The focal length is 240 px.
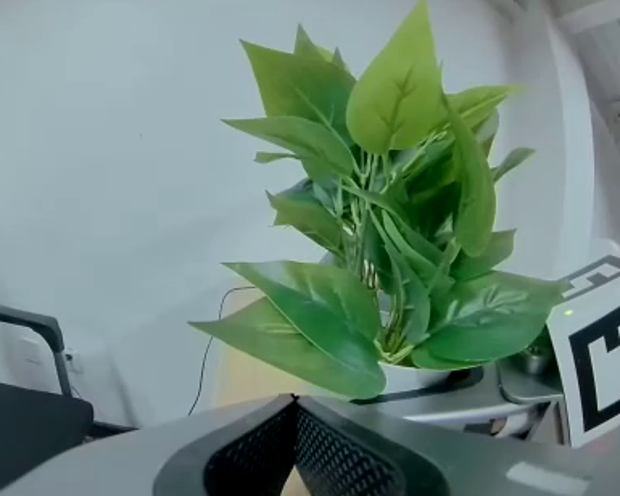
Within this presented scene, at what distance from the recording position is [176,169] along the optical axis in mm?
638

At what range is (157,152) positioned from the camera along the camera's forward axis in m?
0.62

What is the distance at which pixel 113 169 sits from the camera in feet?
1.93

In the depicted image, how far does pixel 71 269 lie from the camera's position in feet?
1.87

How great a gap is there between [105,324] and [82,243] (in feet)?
0.89

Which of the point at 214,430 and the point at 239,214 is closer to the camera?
the point at 214,430

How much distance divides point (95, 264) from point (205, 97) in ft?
2.00

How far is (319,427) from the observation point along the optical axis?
7.5 cm

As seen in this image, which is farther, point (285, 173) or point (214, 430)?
point (285, 173)

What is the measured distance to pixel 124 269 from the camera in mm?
619

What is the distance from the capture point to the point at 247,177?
69.2cm

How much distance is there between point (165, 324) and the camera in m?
0.66

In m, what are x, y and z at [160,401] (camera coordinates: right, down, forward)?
(-0.534, 0.540, 0.663)

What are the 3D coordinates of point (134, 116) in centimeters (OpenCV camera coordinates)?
(-50.6, -41.0, 58.7)

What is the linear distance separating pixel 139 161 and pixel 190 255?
32.1 centimetres

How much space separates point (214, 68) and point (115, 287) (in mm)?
740

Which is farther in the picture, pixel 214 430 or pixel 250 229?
pixel 250 229
